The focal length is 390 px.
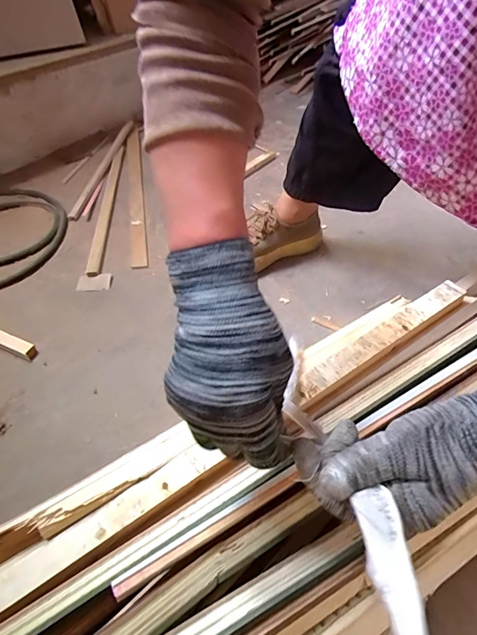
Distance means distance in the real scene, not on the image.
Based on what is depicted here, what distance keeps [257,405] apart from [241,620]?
0.168m

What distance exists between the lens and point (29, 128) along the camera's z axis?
3.353 ft

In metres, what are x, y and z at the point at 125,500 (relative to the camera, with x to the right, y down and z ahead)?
(-0.103, 0.166, 0.358)

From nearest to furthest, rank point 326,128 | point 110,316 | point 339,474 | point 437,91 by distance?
point 339,474
point 437,91
point 326,128
point 110,316

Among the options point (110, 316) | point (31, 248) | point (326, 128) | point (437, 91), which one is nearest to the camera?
point (437, 91)

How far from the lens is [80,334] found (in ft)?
2.192

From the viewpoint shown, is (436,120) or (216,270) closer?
(216,270)

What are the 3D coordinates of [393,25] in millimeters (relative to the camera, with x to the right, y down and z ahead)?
(147, -279, 376)

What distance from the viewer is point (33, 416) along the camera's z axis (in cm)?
55.9

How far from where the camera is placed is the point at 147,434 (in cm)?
55.1

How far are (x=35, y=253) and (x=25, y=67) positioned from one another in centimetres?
56.2

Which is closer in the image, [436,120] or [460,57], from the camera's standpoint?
[460,57]

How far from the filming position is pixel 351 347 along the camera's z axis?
444mm

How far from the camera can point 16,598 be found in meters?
0.317

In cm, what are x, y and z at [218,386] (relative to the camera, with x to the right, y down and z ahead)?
(-1.2, 4.3, 24.6)

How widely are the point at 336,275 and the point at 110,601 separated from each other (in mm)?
613

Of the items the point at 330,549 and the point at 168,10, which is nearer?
the point at 168,10

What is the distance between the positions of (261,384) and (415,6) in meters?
0.368

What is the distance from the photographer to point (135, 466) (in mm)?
371

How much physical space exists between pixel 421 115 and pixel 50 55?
107.6cm

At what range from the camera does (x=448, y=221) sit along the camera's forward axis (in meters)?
0.849

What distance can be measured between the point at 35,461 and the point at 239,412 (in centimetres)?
40.9

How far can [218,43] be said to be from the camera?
0.251 meters
